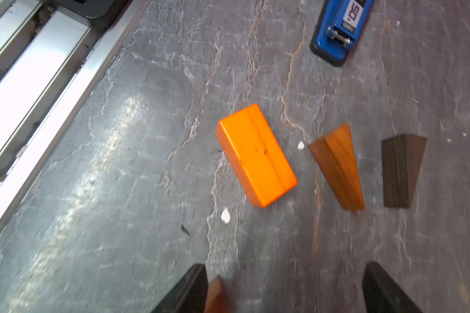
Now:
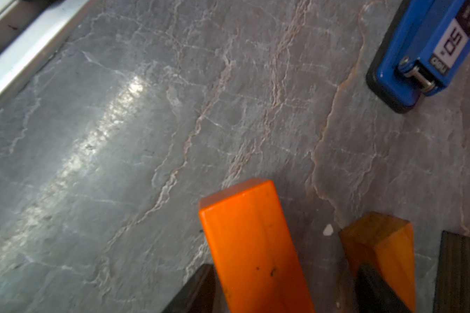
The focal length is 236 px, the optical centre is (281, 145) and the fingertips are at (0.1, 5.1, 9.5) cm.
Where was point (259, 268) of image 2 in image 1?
[257, 149]
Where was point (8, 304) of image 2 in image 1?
[116, 198]
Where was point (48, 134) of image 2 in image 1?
[120, 102]
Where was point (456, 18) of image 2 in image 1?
out of view
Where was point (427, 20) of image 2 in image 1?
[340, 2]
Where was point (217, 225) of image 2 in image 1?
[229, 127]
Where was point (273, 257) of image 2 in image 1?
[264, 143]
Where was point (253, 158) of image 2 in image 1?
[244, 104]
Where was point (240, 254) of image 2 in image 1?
[245, 141]
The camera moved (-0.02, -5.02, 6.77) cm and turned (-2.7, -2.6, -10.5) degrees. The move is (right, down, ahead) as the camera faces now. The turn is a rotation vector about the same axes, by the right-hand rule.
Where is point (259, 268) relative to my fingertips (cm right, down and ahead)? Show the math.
Match in image 1: (257, 149)
Lens distortion: small
Without the rotation = (257, 149) rotated by (2.7, 2.6, 10.5) degrees = (268, 134)
Disparity in y = 134 - 268 = -134 px
Pixels from centre = 134 - 145 = -11 px
Depth = (focal length * move down - pixels from centre * move ahead) / disparity = (236 * (-5.02) - (-11) * 6.77) / (-134) = (-1184.72 - (-74.47)) / (-134) = -1110.25 / (-134) = 8.3 cm
Right of the camera ≈ -0.8 cm
Down from the camera ≈ 4.0 cm
From the fingertips = (right, down, depth) - fingertips = (-0.8, 4.0, 8.3) - (0.1, 5.1, 9.5) = (-0.9, -1.1, -1.2) cm
Between the fingers? maybe
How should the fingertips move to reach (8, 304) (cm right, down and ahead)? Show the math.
Match in image 1: (116, 198)
Lens distortion: small
Without the rotation = (116, 198) rotated by (2.7, 2.6, 10.5) degrees = (127, 156)
Disparity in y = 156 - 304 = -148 px
Pixels from centre = 156 - 145 = 11 px
Depth = (focal length * move down - pixels from centre * move ahead) / disparity = (236 * (-5.02) - 11 * 6.77) / (-148) = (-1184.72 - 74.47) / (-148) = -1259.19 / (-148) = 8.5 cm
Right of the camera ≈ -9.9 cm
Down from the camera ≈ 5.3 cm
From the fingertips = (right, down, depth) - fingertips = (-9.9, 5.3, 8.5) - (0.1, 5.1, 9.5) = (-10.0, 0.2, -1.0) cm
Between the fingers? no
